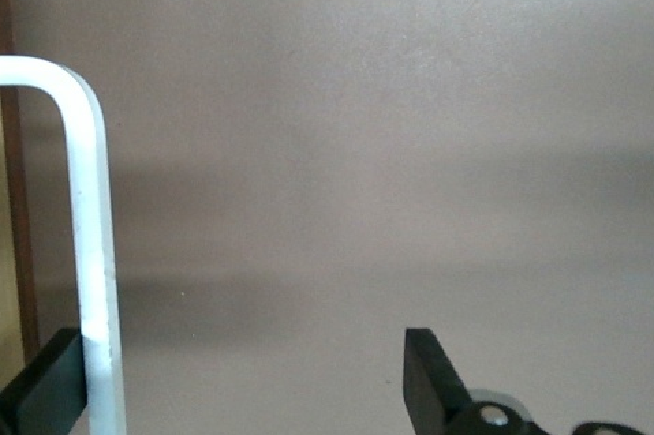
Which way is the white handle from the fingertips, left or right, and how far?
(1) 4.3 centimetres right
(2) 4.3 centimetres left
2
Figure out if the end effector must move up or down in its own image frame to point at the white handle.
(1) down
(2) up
2
